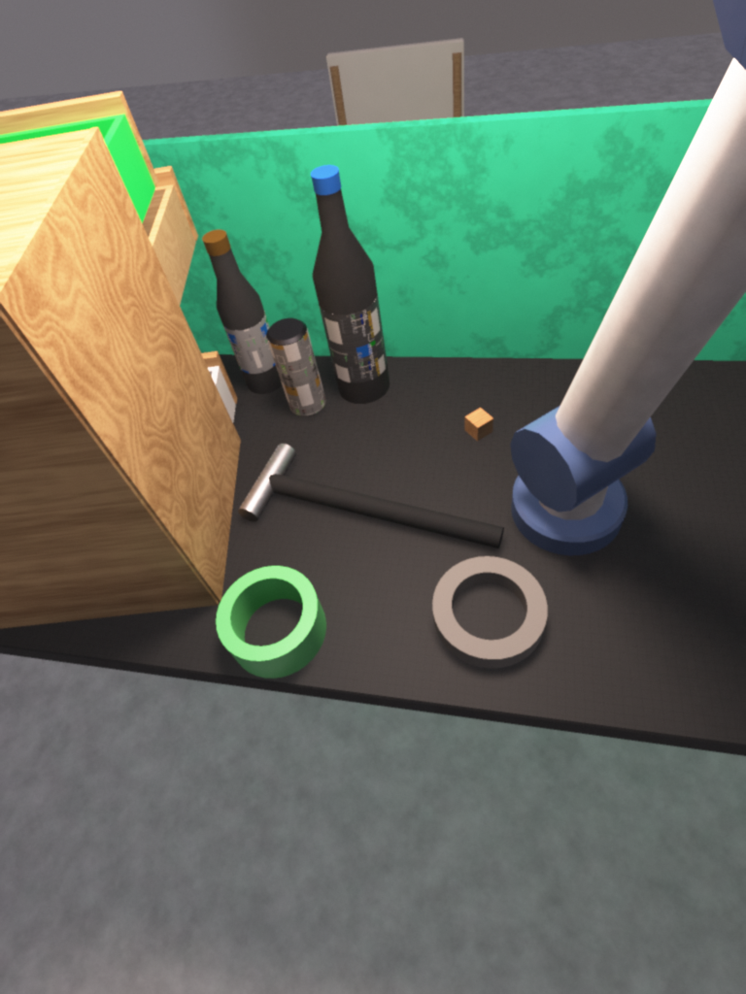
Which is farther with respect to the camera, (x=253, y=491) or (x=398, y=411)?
(x=398, y=411)

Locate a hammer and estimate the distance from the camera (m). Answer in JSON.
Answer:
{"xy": [358, 504], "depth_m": 0.688}

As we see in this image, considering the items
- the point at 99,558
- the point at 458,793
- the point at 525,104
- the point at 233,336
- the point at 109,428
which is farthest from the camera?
the point at 525,104

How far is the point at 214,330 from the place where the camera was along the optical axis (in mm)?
1192

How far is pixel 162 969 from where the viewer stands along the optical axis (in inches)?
45.27

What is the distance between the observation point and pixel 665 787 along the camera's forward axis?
1.228 meters

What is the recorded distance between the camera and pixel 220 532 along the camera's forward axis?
0.685 meters

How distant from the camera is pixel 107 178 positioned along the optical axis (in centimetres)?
50.2

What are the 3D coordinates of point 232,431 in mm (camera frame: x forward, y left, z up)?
(779, 190, 89)

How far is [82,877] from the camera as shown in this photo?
4.155ft

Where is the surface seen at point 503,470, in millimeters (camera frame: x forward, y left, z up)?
(720, -163, 33)

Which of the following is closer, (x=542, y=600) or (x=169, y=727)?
(x=542, y=600)

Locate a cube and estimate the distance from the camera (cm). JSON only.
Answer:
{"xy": [479, 424], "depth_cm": 73.7}

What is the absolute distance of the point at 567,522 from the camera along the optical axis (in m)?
0.622

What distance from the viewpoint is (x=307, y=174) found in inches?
35.53

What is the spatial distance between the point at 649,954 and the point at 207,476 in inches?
47.03

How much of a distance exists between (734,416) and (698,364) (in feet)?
0.335

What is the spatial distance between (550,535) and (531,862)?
91.2 cm

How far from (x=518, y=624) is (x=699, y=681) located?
0.171m
